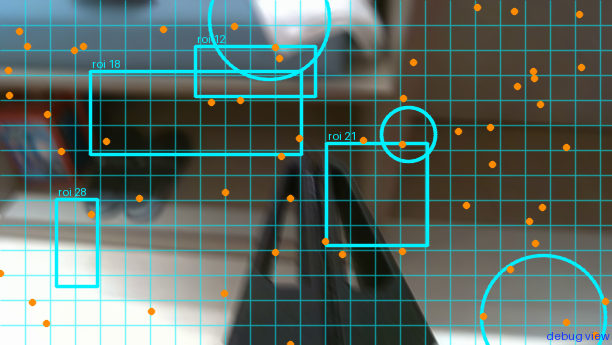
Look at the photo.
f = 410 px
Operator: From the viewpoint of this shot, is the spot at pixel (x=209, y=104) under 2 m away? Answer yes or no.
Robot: yes
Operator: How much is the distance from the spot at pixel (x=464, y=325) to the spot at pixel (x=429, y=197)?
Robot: 0.328 m
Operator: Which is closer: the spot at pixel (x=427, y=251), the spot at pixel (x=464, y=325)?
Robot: the spot at pixel (x=464, y=325)
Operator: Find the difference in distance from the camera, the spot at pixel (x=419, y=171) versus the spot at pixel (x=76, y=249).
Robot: 0.212 m
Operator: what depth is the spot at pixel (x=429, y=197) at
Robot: 1.021 m
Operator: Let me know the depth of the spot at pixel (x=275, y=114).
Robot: 1.122 m
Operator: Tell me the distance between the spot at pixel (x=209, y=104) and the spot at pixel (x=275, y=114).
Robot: 0.195 m
